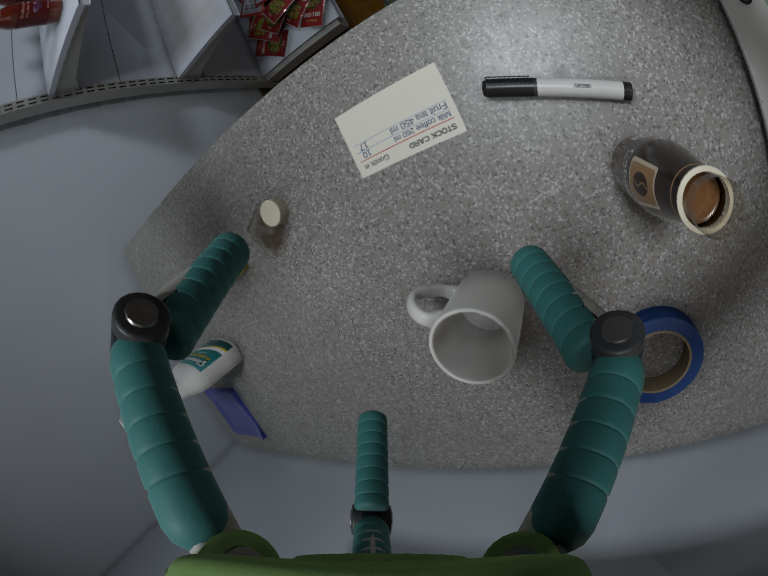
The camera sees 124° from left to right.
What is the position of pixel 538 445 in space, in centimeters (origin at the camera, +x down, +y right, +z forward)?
(22.1, 21.7, 43.0)

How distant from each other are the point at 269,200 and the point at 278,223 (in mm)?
32

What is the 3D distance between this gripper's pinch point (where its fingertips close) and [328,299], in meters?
0.354

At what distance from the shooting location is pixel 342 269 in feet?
1.455

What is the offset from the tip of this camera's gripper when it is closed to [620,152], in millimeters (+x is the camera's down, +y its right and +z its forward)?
(-122, 194, 98)

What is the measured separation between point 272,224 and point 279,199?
34 mm

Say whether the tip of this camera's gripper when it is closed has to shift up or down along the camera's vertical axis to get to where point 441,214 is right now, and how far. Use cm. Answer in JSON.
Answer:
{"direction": "up", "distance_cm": 8.9}

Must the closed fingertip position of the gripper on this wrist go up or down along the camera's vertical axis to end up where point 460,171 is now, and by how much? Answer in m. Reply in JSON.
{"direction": "up", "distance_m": 0.127}

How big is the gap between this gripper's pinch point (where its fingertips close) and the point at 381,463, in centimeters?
6.0

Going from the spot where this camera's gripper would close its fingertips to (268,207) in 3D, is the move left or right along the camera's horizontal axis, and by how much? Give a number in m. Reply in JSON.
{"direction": "left", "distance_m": 0.146}

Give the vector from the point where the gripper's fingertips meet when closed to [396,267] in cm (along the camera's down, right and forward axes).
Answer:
(-3.6, 1.7, 27.9)

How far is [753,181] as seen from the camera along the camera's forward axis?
19.1cm

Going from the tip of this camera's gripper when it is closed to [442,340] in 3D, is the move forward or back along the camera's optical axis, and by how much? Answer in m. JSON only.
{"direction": "forward", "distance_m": 0.205}

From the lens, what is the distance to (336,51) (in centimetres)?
32.1

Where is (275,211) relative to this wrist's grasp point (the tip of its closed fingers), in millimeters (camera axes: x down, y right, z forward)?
(-110, -135, 298)

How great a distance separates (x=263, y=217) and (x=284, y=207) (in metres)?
0.034

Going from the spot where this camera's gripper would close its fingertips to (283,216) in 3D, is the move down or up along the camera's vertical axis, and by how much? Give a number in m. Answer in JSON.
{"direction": "up", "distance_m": 0.104}

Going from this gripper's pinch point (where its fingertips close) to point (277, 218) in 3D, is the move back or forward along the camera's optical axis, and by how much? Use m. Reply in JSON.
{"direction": "forward", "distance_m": 0.301}

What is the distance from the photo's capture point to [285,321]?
53.7cm

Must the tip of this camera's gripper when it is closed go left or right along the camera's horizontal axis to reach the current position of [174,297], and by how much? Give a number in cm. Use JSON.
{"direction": "left", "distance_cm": 4.8}
